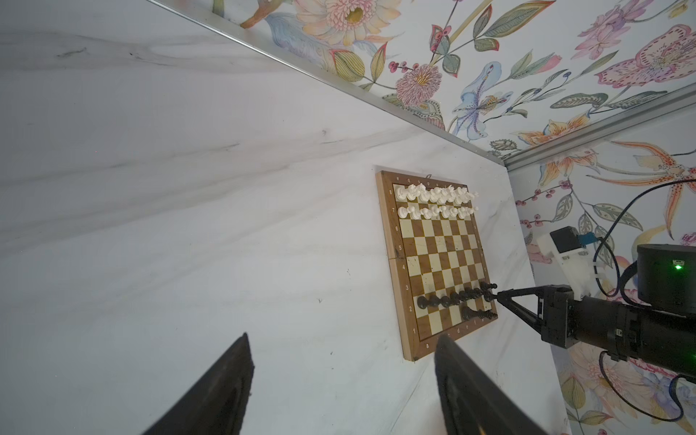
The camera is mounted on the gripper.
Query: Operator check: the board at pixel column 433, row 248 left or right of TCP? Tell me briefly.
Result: Right, that's it.
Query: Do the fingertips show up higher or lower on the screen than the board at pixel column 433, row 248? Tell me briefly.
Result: The fingertips are lower in the picture.
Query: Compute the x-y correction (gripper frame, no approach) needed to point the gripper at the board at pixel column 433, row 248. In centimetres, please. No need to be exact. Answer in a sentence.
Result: Move 14 centimeters to the right and 13 centimeters down.
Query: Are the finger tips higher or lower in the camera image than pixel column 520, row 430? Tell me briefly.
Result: The finger tips are higher in the camera image.
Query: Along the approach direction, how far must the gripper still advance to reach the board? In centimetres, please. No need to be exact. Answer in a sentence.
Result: It's 25 centimeters.
